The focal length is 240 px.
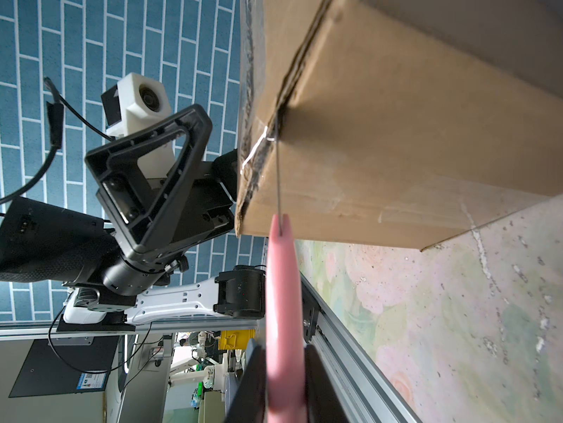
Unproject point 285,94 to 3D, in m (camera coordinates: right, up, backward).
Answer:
(0.001, 0.031, -0.070)

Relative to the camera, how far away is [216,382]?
3.856 feet

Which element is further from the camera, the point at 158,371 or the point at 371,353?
the point at 158,371

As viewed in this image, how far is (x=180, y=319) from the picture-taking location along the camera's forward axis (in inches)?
28.99

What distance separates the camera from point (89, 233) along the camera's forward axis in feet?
0.612

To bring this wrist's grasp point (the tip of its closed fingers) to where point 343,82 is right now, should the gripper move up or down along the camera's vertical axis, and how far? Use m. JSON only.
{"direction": "up", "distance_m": 0.087}

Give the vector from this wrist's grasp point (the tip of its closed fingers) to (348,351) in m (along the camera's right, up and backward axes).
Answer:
(0.088, -0.116, -0.212)

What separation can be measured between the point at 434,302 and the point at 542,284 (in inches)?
2.96

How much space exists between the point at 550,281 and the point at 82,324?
57.0 cm

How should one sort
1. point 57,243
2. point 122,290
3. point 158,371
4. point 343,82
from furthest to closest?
1. point 158,371
2. point 122,290
3. point 57,243
4. point 343,82

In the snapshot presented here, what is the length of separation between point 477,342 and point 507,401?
32mm

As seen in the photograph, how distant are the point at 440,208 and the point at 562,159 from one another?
0.171 feet

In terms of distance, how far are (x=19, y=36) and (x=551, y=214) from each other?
2.957 ft

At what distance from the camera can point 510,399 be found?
0.472ft

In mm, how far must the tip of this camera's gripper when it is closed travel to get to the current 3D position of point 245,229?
68

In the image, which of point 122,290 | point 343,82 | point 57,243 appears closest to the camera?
point 343,82

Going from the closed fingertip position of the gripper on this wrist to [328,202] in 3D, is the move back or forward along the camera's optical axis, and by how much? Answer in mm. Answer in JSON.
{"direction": "forward", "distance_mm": 34}

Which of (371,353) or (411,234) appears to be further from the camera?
(371,353)

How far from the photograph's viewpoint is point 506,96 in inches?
2.76

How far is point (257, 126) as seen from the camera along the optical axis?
0.086 m

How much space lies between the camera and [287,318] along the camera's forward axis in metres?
0.070

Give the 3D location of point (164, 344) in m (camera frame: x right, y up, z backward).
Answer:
(-0.457, -0.486, -0.904)

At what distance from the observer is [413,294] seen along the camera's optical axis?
22.1 cm

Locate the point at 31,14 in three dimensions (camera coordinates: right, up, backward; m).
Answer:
(-0.543, 0.398, -0.534)

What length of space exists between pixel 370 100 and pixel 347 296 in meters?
0.290

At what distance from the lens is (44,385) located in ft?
2.208

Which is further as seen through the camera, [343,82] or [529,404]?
[529,404]
